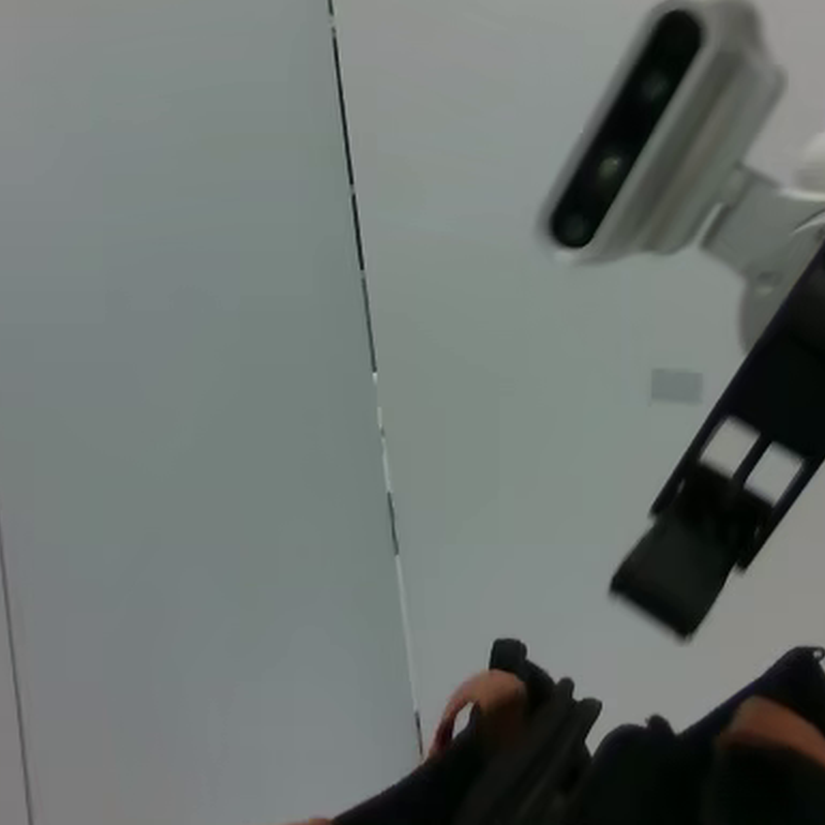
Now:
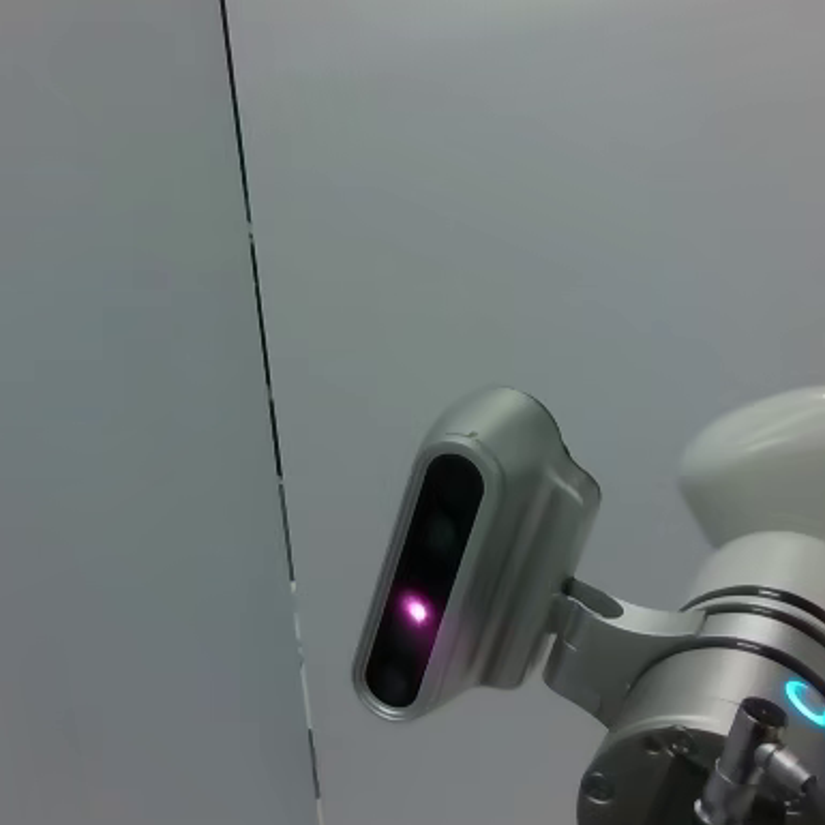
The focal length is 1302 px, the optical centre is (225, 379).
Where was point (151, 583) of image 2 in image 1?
[234, 347]
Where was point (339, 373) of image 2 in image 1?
[419, 140]
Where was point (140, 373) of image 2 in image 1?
[219, 140]
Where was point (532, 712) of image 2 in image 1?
[608, 469]
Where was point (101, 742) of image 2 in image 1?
[191, 492]
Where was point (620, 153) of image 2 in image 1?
out of view
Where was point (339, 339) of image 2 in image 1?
[420, 104]
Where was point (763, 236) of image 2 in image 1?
out of view
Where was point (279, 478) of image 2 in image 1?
[359, 248]
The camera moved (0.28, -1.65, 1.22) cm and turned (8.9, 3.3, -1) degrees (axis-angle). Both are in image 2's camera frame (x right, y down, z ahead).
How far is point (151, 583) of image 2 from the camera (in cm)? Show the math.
Same point in image 1: (234, 347)
Lens distortion: small
Without the rotation = (234, 347) rotated by (-8.9, -3.3, 1) degrees = (157, 550)
Parallax in y = 550 - 583 = -33 px
Pixels from centre = 550 - 379 = 171 px
Depth = (focal length * move down - pixels from centre * move ahead) / parallax = (1302 * (-1.65) - 171 * 1.22) / (-33) = (-2148.3 - 208.62) / (-33) = -2356.92 / (-33) = 71.4 cm
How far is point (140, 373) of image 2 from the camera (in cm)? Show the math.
Same point in image 1: (219, 140)
Lens distortion: small
Without the rotation = (219, 140) rotated by (-8.9, -3.3, 1) degrees = (147, 344)
Parallax in y = 344 - 373 = -29 px
Pixels from centre = 344 - 379 = -35 px
Depth = (focal length * move down - pixels from centre * move ahead) / parallax = (1302 * (-1.65) - (-35) * 1.22) / (-29) = (-2148.3 - (-42.7)) / (-29) = -2105.6 / (-29) = 72.6 cm
